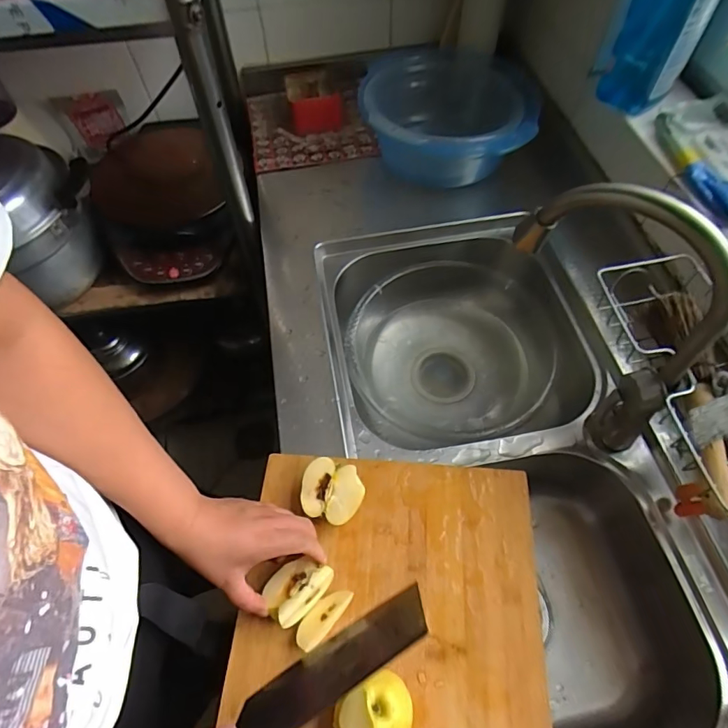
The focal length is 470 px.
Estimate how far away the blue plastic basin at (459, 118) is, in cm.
78.9
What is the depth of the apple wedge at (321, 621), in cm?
45.2
